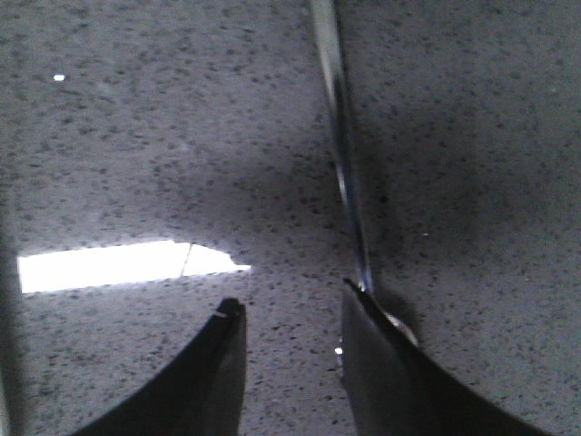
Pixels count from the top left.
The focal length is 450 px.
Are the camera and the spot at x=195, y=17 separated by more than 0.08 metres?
yes
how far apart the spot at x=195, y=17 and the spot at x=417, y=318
0.157 metres
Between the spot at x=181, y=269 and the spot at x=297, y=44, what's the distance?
0.106 metres
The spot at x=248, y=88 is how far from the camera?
0.183 metres
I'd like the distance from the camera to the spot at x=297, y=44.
0.181 metres
